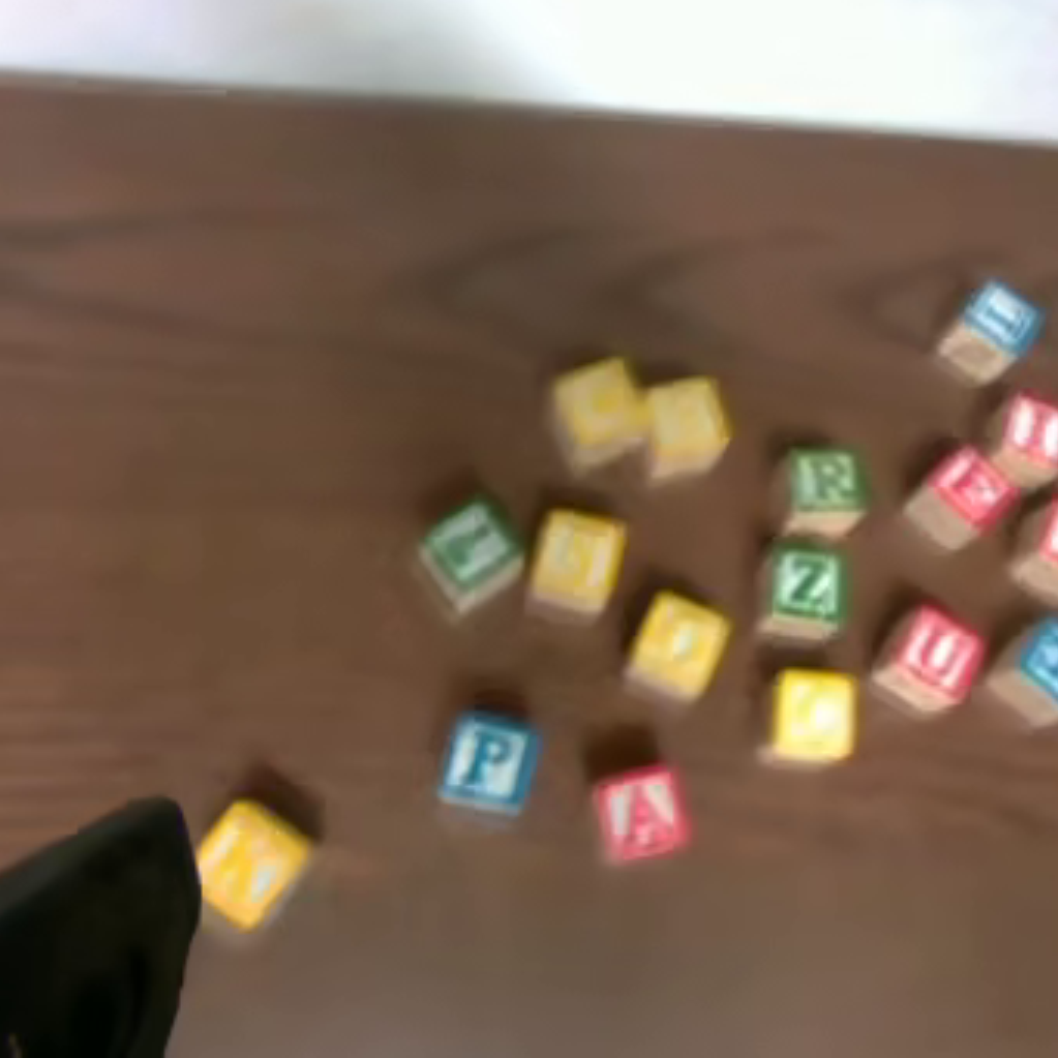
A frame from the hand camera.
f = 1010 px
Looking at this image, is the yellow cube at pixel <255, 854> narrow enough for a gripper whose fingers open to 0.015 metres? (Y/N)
N
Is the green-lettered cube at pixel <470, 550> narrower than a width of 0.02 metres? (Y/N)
N
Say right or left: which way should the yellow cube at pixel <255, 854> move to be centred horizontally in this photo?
right
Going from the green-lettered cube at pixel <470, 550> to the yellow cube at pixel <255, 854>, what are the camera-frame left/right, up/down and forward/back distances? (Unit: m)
left: 0.063 metres, down: 0.100 metres and back: 0.048 metres
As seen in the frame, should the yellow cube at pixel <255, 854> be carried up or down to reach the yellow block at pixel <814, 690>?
up
